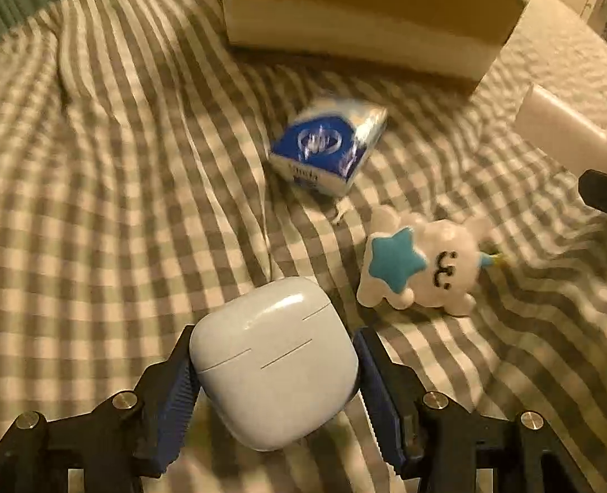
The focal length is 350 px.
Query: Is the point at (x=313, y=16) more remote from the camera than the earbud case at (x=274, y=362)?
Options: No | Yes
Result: Yes
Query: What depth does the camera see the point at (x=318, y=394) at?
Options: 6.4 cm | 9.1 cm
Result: 9.1 cm
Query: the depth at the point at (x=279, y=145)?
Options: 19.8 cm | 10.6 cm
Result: 19.8 cm
